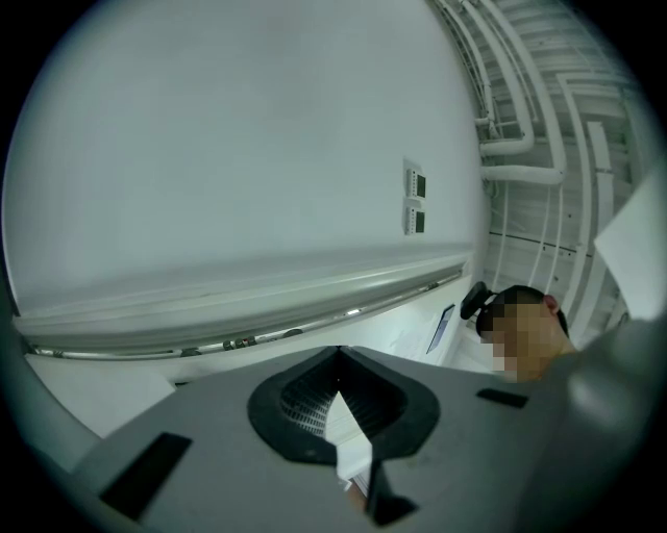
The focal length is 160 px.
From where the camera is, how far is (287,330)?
11.27 inches

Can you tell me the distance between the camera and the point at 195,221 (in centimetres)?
19.4

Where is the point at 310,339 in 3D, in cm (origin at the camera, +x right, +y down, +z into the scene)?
(-5.9, 15.5, 30.5)

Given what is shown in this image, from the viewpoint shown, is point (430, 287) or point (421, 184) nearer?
point (421, 184)

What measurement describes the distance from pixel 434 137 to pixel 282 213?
60.4cm

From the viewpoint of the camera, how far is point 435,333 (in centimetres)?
67.3

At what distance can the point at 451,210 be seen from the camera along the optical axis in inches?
21.30

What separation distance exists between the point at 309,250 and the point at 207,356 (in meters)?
0.277

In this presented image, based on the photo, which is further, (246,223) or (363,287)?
(363,287)

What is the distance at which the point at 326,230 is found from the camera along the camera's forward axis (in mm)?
310

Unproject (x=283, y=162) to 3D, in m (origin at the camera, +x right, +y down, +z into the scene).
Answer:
(-0.097, -0.184, 0.242)

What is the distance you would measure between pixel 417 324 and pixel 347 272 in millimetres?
392

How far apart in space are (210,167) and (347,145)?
0.884 ft

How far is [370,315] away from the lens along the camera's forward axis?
0.371m

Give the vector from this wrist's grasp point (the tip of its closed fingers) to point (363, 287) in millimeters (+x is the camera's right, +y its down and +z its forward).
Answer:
(51, 0, 259)

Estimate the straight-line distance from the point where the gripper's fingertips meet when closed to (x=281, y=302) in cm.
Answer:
20.6

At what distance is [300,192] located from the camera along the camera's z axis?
0.269 meters

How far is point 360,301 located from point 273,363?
0.314 meters

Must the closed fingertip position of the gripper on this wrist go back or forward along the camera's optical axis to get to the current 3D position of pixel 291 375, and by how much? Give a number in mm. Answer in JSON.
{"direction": "back", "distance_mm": 44}

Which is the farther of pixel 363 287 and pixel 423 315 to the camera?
pixel 423 315

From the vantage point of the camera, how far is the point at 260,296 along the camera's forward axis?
0.258 m

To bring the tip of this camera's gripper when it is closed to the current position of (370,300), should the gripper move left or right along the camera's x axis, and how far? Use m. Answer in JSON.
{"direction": "right", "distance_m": 0.074}

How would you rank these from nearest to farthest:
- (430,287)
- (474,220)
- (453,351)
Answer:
(430,287) → (474,220) → (453,351)

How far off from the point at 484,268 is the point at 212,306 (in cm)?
157.4

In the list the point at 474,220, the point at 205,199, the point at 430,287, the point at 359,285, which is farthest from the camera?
the point at 474,220

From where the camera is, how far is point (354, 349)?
0.094 metres

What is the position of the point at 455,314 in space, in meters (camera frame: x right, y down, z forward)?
(0.704, 0.296, 0.787)
